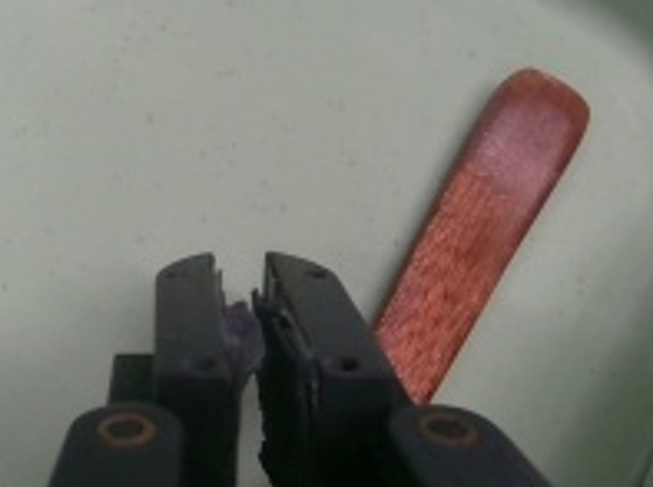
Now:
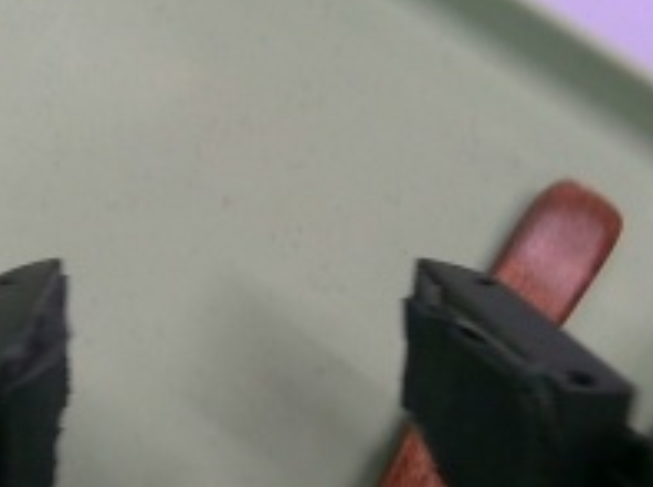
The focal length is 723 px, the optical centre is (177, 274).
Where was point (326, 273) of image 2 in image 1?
[265, 191]
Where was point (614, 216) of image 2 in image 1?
[581, 107]
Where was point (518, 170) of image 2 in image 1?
[474, 62]
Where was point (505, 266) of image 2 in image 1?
[461, 171]
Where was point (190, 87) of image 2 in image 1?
out of view
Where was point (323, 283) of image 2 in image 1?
[262, 202]
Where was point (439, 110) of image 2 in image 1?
[383, 0]
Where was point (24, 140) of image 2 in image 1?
out of view
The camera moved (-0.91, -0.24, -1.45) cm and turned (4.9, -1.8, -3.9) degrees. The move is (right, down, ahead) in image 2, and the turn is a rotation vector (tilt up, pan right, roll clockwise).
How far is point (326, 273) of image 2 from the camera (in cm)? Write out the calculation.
Same point in image 1: (265, 191)
Lens distortion: small
With the camera's turn undone = (265, 191) rotated by (-4.9, 1.8, 3.9) degrees = (291, 260)
Shift in x = 291 - 326 = -35 px
Pixels from centre = 291 - 177 = 114 px
Depth = (focal length * move right - pixels from centre * move ahead) / shift = (723 * (-0.91) - 114 * (-1.45)) / (-35) = (-657.93 - (-165.3)) / (-35) = -492.63 / (-35) = 14.1 cm
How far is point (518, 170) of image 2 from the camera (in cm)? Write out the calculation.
Same point in image 1: (474, 62)
Lens distortion: small
With the camera's turn undone = (474, 62) rotated by (-4.9, 1.8, 3.9) degrees = (506, 146)
Shift in y = 146 - 170 = -24 px
Pixels from centre = 146 - 274 = -128 px
Depth = (focal length * move down - pixels from centre * move ahead) / shift = (723 * (-0.24) - (-128) * (-1.45)) / (-24) = (-173.52 - 185.6) / (-24) = -359.12 / (-24) = 15.0 cm
